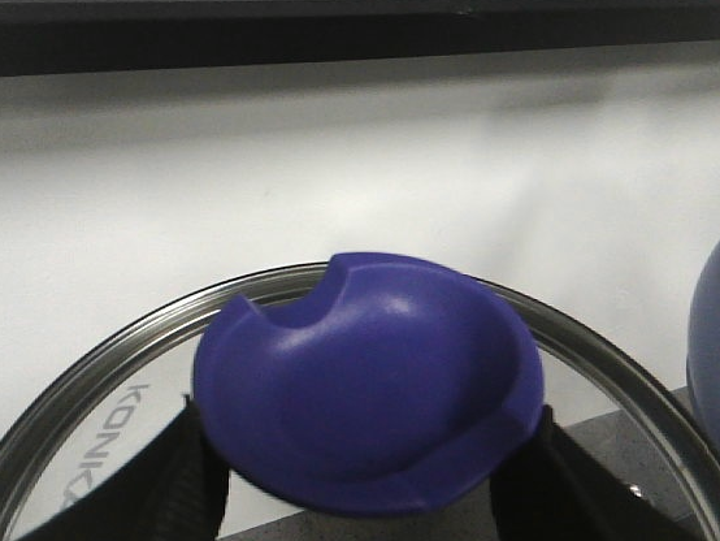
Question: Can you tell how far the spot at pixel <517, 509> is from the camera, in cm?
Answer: ~10.2 centimetres

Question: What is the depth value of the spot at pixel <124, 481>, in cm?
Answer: ~8.2 centimetres

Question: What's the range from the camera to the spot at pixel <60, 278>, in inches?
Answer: ~11.6 inches

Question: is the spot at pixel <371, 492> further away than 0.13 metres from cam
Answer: no

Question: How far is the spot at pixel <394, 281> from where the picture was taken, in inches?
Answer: ~4.8 inches

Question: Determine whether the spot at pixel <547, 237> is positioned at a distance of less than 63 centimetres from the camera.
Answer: yes

